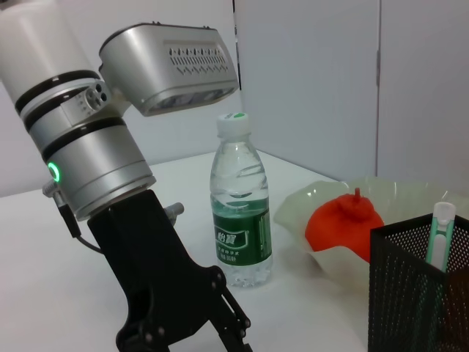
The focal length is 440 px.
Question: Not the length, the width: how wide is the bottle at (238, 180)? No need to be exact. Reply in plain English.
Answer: About 6 cm.

